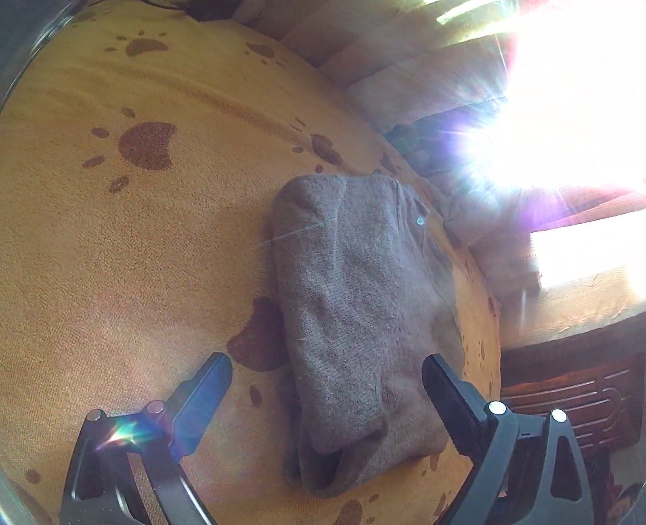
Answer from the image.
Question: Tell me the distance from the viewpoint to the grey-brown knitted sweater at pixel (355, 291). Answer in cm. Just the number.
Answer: 13.7

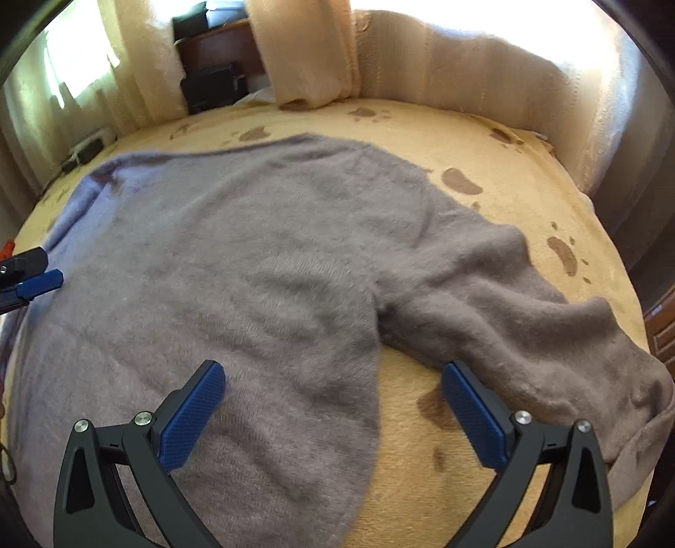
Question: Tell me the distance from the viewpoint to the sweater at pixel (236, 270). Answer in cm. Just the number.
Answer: 14.4

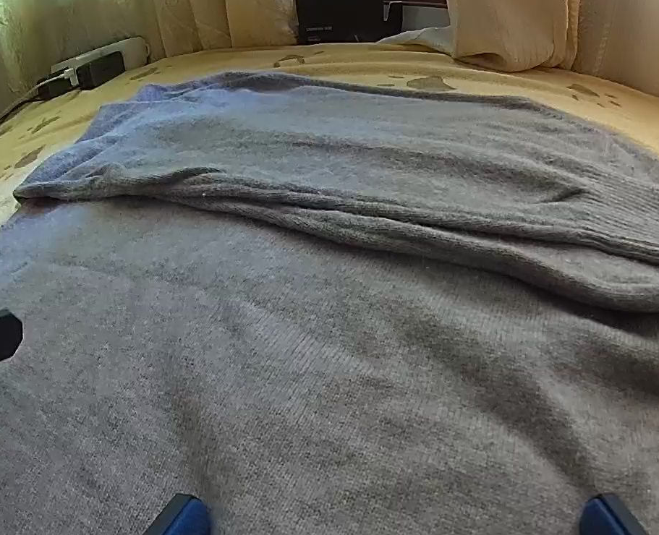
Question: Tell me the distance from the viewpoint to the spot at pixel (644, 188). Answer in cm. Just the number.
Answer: 18.2

